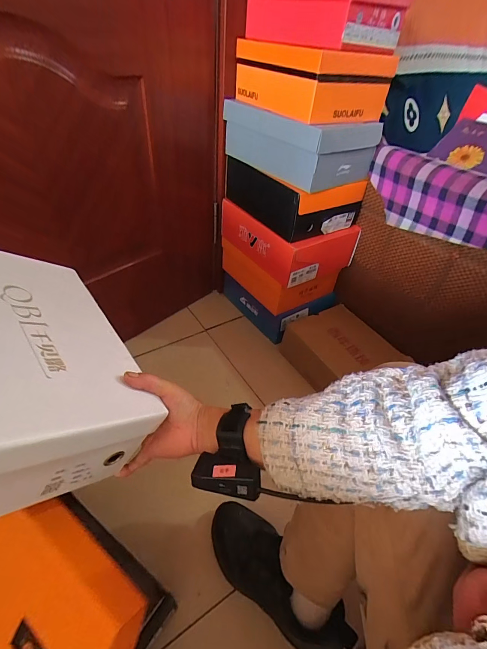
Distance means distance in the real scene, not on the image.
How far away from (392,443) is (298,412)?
0.090 metres

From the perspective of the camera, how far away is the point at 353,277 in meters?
0.958

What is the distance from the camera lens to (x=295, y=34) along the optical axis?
58.3 cm

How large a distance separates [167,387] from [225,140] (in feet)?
2.242

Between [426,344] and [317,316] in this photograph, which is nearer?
[426,344]

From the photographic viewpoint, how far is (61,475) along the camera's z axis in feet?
1.123

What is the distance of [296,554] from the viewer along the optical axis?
0.480 m

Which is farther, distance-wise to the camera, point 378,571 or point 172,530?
point 172,530

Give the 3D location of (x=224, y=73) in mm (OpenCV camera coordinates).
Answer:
(-44, -594, 767)

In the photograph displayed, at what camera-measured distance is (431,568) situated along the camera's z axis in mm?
290

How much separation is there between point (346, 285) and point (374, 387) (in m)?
0.728

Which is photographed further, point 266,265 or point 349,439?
point 266,265

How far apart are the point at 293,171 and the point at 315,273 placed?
25.7 centimetres

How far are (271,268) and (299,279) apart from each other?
0.273 feet

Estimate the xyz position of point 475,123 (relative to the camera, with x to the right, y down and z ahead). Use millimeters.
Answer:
(563, -489, 787)

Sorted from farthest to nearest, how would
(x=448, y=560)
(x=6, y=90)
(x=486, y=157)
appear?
(x=486, y=157), (x=6, y=90), (x=448, y=560)

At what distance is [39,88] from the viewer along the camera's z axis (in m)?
0.553

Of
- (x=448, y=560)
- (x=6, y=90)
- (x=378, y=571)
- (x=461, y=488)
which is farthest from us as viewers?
(x=6, y=90)

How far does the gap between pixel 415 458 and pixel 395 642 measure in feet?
0.625

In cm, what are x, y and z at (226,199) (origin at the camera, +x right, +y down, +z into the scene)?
(-5.0, -36.1, 94.0)

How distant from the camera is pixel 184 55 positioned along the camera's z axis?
700 millimetres

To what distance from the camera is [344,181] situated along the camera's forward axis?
750 mm

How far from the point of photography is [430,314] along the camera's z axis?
79.1 cm
